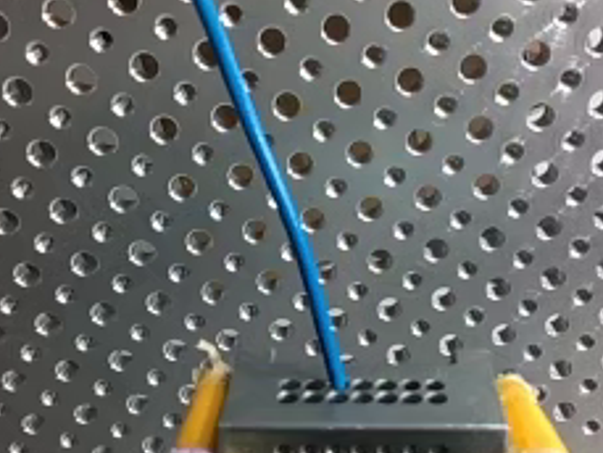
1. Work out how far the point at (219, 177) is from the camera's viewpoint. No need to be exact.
25cm
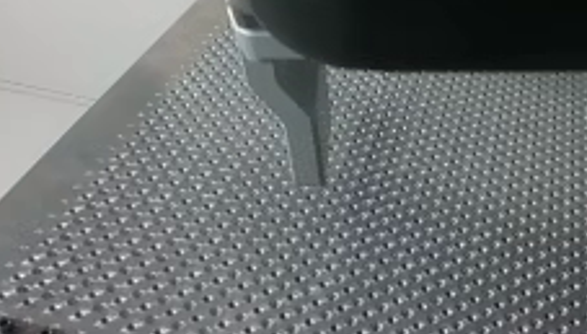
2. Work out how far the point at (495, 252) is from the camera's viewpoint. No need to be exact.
67cm
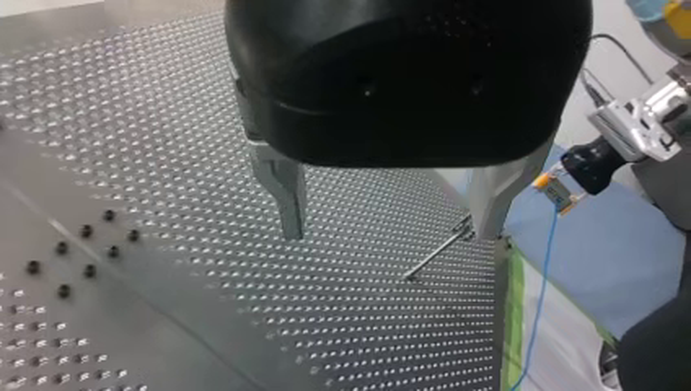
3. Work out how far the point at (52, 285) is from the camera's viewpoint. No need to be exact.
40cm
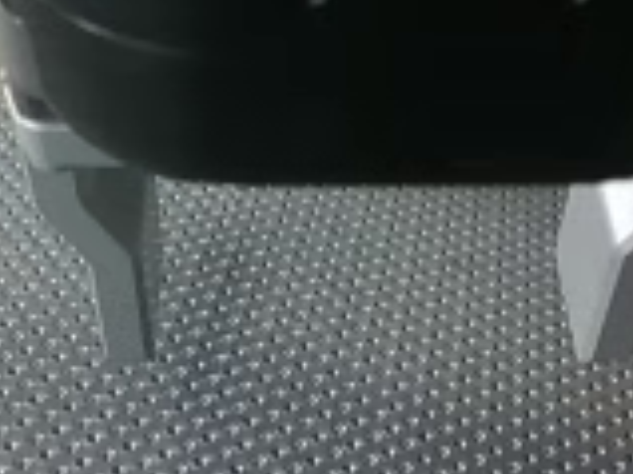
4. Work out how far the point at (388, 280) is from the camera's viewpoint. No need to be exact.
83cm
